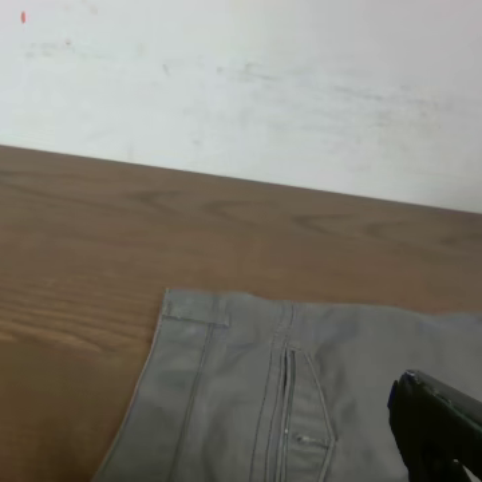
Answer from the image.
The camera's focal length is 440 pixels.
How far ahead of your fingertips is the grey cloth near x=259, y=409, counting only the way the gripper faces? 146 mm.
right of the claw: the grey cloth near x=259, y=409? Yep.
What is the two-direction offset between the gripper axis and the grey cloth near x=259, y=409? Right: 50 mm, down: 161 mm.
